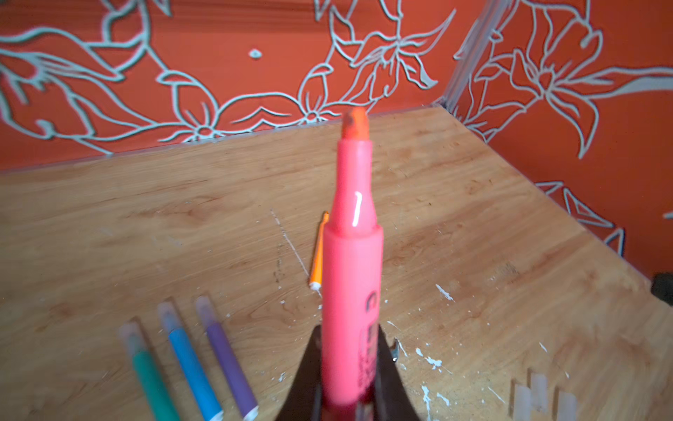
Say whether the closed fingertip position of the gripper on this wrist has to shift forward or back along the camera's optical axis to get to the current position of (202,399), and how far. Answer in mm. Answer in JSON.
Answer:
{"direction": "forward", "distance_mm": 132}

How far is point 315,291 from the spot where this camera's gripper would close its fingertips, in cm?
23.6

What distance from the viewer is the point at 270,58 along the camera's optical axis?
1.458 feet

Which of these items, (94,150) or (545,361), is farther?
(94,150)

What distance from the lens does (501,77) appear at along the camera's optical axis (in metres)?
0.619

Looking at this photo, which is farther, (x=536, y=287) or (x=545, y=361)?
(x=536, y=287)

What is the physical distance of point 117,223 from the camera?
33.4 cm

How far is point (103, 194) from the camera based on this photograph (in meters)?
0.357

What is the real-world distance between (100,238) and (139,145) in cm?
19.8

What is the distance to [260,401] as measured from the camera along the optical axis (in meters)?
0.242

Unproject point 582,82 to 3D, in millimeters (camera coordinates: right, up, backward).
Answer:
(500, 232, -490)

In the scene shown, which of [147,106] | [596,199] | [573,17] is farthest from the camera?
[596,199]

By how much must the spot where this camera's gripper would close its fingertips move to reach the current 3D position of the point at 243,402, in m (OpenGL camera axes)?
(-0.096, -0.132, -0.136)

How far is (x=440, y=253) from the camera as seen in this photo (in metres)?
0.387

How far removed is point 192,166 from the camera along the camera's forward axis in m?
0.419

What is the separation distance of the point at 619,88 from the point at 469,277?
18.14 inches

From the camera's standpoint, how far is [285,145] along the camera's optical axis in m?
0.492

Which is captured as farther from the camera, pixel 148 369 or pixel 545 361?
pixel 545 361

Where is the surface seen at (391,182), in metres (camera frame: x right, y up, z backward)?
(0.099, 0.038, -0.472)

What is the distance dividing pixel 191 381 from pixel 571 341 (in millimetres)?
481

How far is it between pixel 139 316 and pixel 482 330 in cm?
42.8

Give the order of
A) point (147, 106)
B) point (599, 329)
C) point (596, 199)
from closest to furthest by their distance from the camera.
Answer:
point (599, 329), point (147, 106), point (596, 199)

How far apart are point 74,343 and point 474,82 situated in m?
0.919

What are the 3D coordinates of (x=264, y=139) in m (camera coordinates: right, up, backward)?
(-0.162, 0.123, -0.492)

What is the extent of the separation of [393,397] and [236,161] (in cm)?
44.8

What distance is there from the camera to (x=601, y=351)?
32.9 cm

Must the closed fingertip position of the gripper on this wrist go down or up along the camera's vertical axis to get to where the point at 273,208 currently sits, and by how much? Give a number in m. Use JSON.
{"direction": "up", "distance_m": 0.042}
